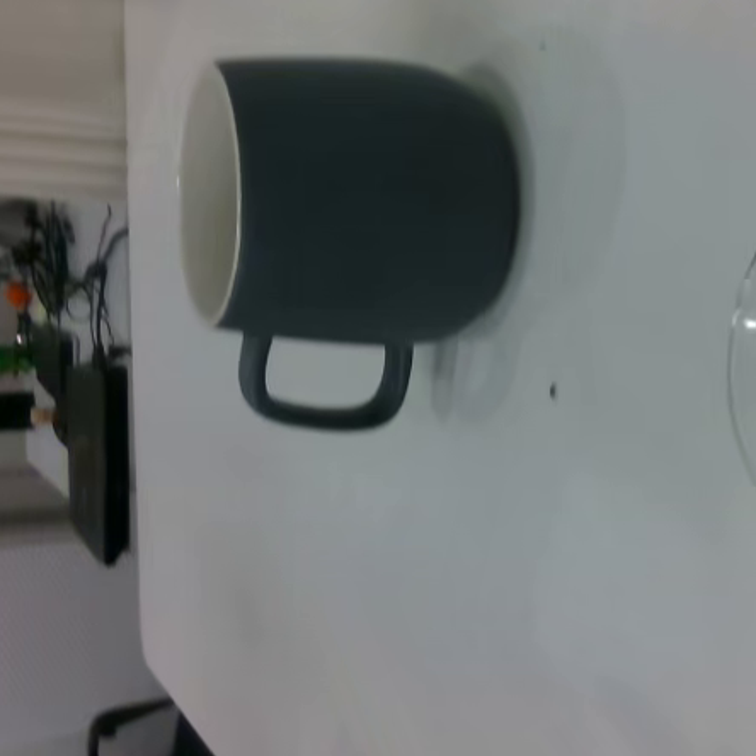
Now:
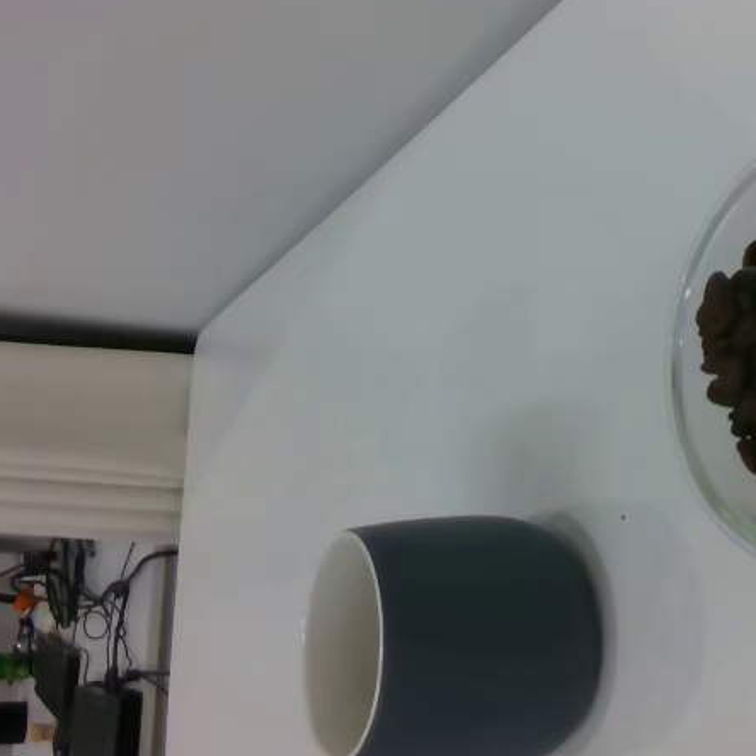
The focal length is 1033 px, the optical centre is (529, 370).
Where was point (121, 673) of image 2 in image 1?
[106, 350]
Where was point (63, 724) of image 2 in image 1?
[61, 404]
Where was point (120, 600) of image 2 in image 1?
[98, 281]
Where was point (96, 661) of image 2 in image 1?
[85, 343]
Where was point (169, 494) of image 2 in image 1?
[114, 147]
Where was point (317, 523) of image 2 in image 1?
hidden
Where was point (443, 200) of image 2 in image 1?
out of view
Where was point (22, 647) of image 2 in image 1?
[22, 341]
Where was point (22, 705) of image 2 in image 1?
[29, 395]
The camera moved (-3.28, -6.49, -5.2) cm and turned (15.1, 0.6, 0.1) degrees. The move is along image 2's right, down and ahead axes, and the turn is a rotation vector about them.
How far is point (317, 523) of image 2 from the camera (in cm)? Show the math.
In image 1: hidden, so can't triangulate
Depth by eye ≈ 63.5 cm
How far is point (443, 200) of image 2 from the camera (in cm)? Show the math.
In image 1: out of view, so can't triangulate
Depth by eye ≈ 53.3 cm
